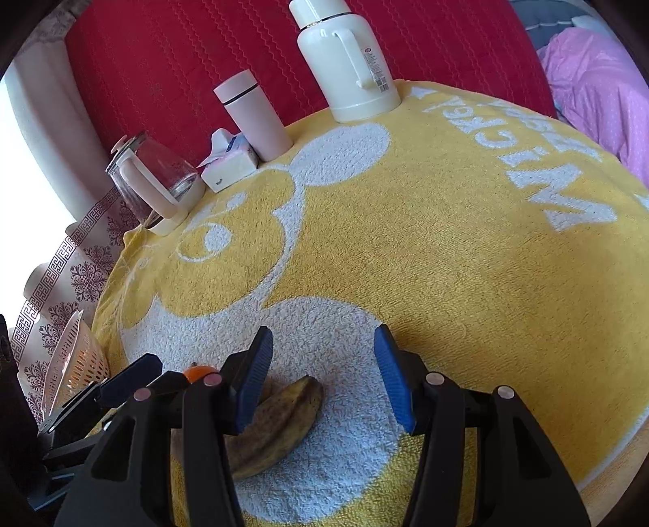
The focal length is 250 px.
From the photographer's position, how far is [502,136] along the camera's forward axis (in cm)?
18.0

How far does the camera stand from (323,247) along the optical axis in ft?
0.624

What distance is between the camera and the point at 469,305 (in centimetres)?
11.4

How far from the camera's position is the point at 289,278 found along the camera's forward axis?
0.608ft

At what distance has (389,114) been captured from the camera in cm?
30.7

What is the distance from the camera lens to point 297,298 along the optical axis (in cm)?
17.0

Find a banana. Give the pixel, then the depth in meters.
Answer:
(280, 422), 0.098 meters

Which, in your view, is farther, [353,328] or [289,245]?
[289,245]

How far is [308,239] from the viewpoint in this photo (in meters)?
0.204

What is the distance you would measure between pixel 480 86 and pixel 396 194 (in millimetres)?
797

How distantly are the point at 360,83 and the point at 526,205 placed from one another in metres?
0.290

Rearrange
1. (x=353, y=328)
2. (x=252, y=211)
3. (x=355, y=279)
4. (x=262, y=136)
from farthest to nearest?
1. (x=262, y=136)
2. (x=252, y=211)
3. (x=355, y=279)
4. (x=353, y=328)

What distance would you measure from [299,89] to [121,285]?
699 millimetres

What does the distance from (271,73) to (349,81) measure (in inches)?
17.94

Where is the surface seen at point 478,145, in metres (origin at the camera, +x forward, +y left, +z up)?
(0.188, -0.152, 0.119)

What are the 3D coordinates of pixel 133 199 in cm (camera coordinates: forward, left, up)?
(35.5, 35.4, 12.5)

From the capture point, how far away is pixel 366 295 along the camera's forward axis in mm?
148

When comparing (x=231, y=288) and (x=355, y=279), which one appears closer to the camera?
(x=355, y=279)
